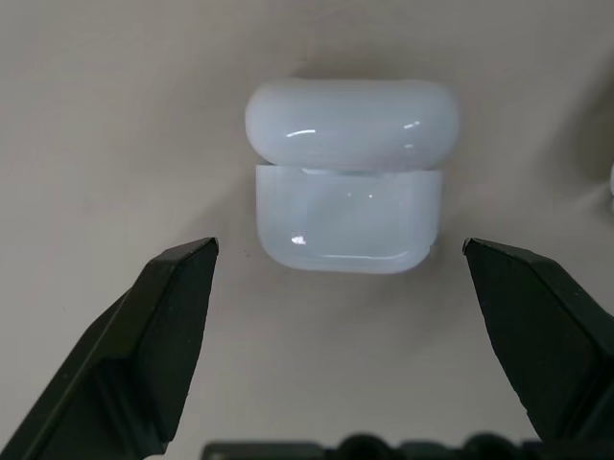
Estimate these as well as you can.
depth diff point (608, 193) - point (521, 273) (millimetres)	20
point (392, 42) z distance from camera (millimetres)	96
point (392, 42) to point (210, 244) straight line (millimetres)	70
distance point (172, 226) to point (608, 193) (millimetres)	122
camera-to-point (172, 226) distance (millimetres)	113
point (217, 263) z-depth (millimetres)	108
